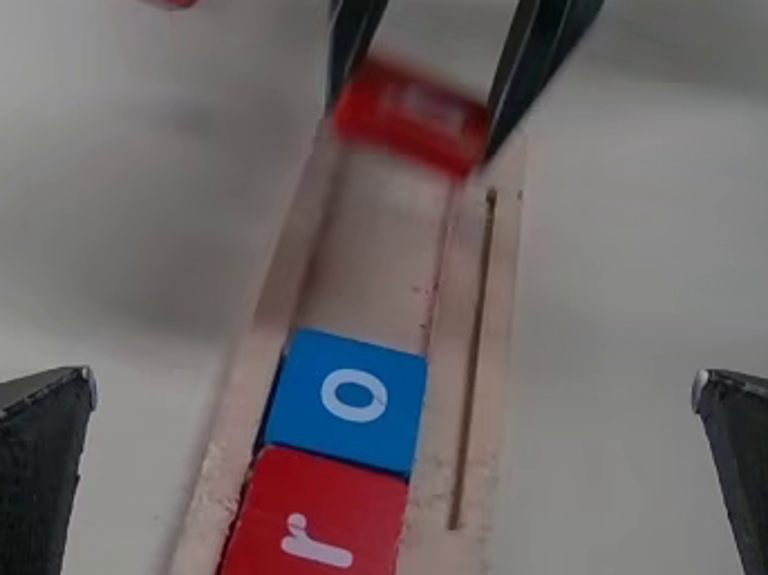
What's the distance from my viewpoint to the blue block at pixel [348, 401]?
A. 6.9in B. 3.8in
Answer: A.
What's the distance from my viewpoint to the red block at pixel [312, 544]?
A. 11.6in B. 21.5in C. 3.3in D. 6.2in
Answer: D.
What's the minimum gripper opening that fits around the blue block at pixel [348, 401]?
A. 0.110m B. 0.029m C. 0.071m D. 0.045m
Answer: B.
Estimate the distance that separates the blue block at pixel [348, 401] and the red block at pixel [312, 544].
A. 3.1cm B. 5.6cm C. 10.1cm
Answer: A.
